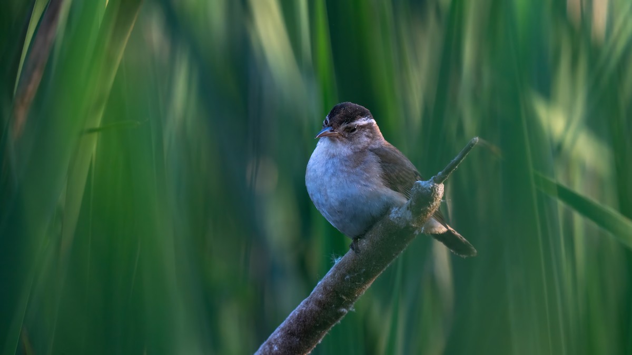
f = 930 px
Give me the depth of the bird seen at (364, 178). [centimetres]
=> 51.2 centimetres.
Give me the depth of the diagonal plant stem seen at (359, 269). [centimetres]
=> 41.4 centimetres.
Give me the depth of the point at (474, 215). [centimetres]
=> 50.2 centimetres.
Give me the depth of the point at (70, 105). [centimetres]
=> 41.8 centimetres.
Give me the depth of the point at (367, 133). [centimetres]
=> 56.3 centimetres.
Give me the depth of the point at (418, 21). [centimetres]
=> 57.1 centimetres.
